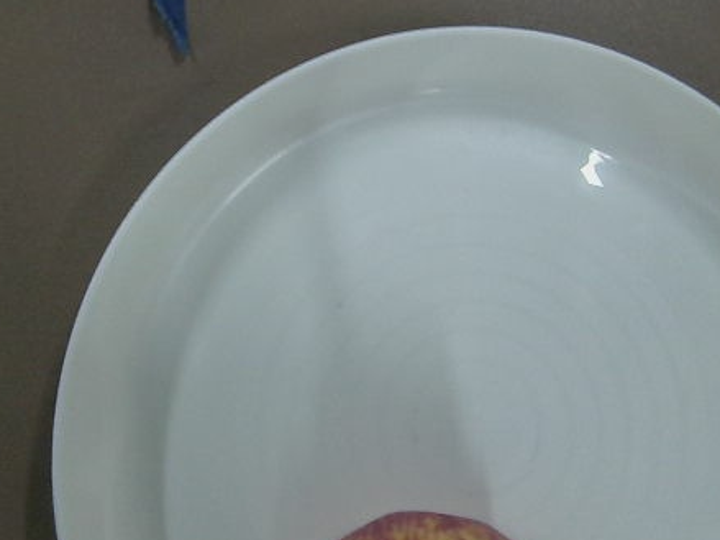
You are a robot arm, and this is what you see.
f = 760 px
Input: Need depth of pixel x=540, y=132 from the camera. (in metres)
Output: The range from the camera to pixel x=540, y=132 is 0.185 m.
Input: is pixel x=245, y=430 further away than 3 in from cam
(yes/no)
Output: Yes
